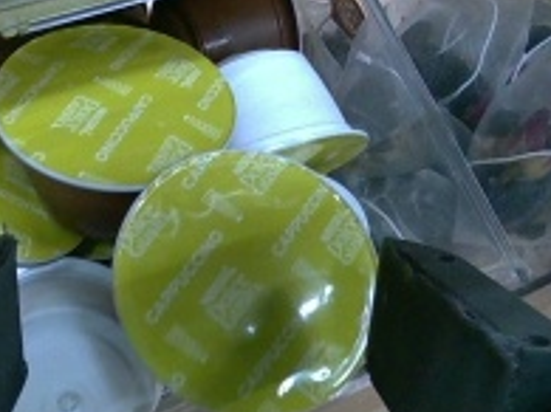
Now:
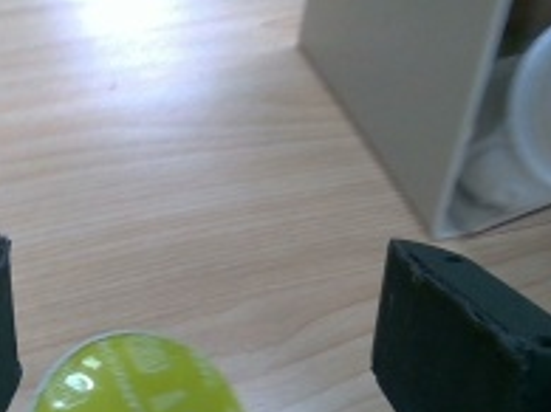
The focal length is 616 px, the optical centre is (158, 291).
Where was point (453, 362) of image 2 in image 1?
on the gripper
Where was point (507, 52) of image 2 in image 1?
out of view
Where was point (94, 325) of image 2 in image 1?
out of view
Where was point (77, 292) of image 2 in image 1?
out of view
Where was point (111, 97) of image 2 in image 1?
out of view
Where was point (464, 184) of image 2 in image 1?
out of view
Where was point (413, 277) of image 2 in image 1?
on the gripper
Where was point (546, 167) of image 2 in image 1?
out of view
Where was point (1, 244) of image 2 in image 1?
on the gripper
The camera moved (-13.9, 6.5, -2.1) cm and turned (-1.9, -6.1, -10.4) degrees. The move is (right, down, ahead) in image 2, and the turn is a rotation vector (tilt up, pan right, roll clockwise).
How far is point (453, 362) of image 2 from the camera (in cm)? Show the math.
In image 1: it moves with the camera, so can't triangulate
Estimated depth ≈ 8.6 cm
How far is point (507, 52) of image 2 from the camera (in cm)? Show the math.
In image 1: out of view, so can't triangulate
Estimated depth ≈ 17.0 cm
